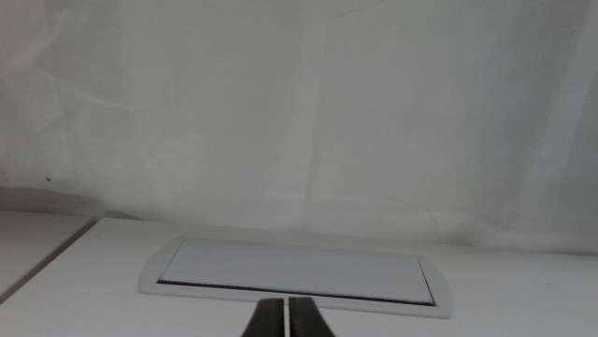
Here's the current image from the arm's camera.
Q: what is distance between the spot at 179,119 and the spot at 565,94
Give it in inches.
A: approx 18.1in
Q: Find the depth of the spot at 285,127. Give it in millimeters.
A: About 526mm.
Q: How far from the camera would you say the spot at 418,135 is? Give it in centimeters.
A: It's 52.1cm away.
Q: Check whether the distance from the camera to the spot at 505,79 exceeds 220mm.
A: Yes
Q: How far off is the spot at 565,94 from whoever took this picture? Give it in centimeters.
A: The spot at 565,94 sits about 49.0cm away.
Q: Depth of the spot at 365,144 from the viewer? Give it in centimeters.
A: The camera is 52.9cm from the spot at 365,144.
